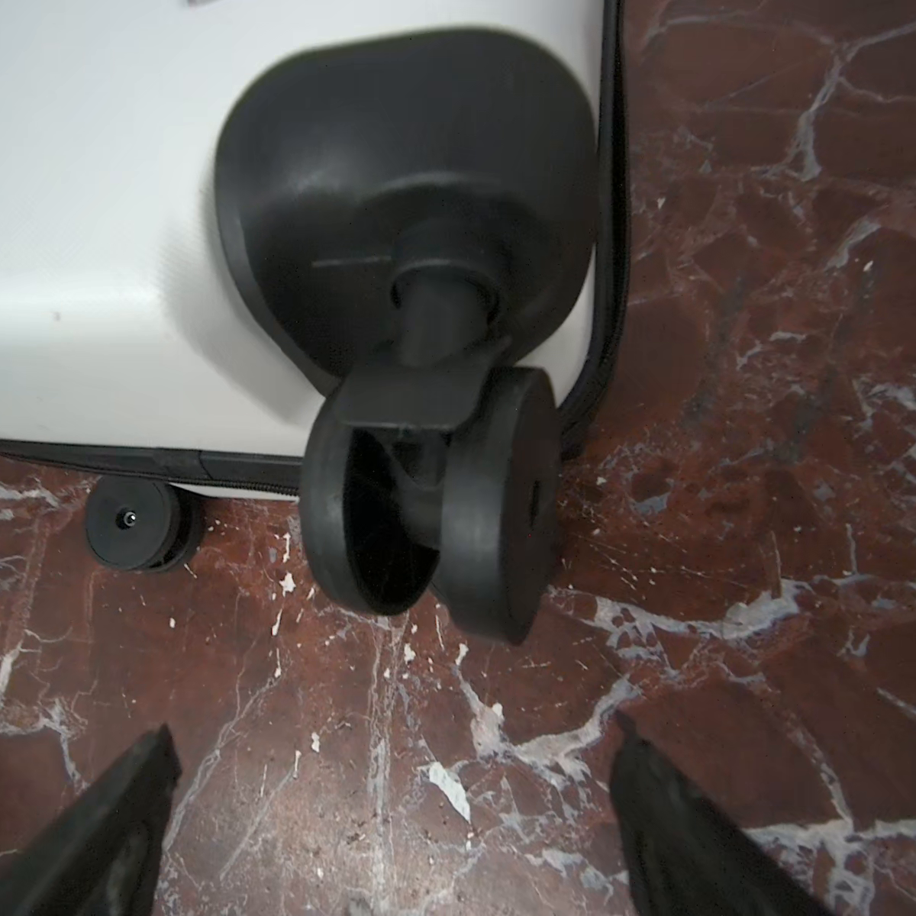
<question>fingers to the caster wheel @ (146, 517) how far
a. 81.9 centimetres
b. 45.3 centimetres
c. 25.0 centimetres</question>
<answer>c.</answer>
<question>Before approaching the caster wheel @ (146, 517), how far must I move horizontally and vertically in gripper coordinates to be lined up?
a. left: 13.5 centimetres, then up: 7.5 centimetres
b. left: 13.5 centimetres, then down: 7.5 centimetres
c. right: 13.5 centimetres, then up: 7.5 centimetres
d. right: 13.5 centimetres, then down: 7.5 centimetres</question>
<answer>b.</answer>
